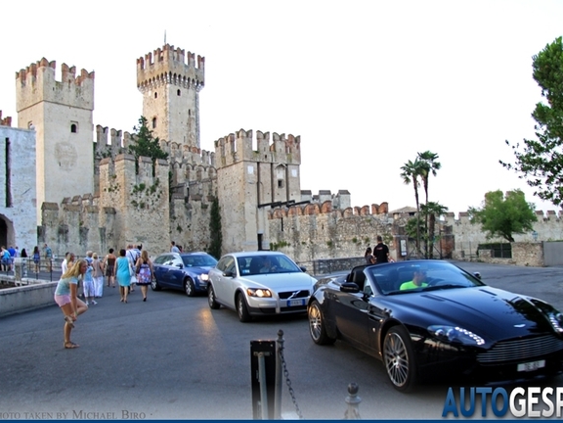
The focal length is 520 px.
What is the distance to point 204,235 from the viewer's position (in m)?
45.1

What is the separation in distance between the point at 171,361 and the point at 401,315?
375cm

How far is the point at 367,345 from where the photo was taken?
6.77 m

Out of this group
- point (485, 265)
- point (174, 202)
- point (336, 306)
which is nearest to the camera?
point (336, 306)

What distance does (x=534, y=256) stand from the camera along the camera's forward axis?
29399 mm

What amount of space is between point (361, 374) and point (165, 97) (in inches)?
2587

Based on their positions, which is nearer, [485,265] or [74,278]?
[74,278]

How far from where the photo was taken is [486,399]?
531 cm

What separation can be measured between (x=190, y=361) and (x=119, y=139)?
158ft

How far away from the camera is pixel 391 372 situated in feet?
19.7

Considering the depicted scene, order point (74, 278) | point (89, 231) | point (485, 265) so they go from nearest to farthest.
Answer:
point (74, 278)
point (485, 265)
point (89, 231)

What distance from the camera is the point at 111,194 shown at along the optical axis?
38293 mm

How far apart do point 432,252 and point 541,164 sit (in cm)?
1726

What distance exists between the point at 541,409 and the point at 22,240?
29.2 metres

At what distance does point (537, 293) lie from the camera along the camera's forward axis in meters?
14.7

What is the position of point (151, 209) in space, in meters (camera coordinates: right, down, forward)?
(-9.62, -0.18, 38.89)

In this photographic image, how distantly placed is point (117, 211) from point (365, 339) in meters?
33.5

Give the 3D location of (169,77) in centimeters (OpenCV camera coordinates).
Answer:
(-1448, -1727, 6819)

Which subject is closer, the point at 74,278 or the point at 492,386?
the point at 492,386

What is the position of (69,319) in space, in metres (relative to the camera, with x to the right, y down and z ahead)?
(-3.72, 1.90, 9.31)

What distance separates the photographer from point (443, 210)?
3332 cm

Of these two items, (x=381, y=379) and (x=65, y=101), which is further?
(x=65, y=101)

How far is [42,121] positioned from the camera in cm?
4307
